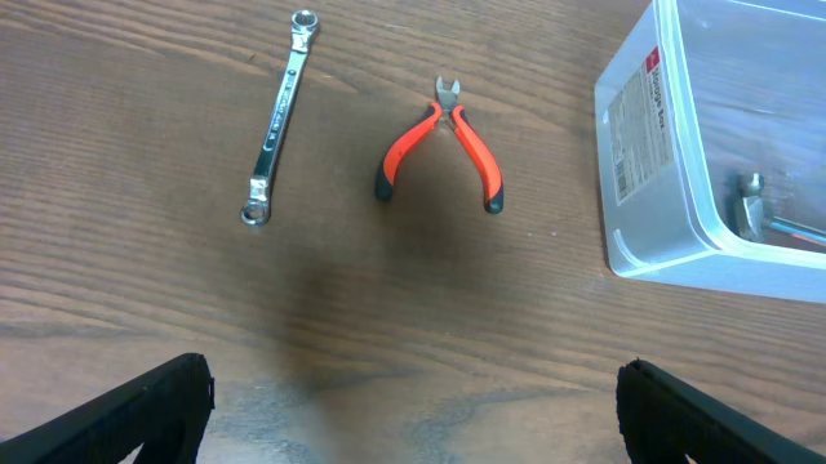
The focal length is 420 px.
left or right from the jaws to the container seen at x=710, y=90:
Right.
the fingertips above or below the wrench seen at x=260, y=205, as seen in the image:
Below.
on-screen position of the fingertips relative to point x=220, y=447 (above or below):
Above.
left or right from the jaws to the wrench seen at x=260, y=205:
Left.
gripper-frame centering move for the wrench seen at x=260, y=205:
94 millimetres left / 25 millimetres down.
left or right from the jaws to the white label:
Right.
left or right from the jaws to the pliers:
Right.
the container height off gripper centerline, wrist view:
27 millimetres up.
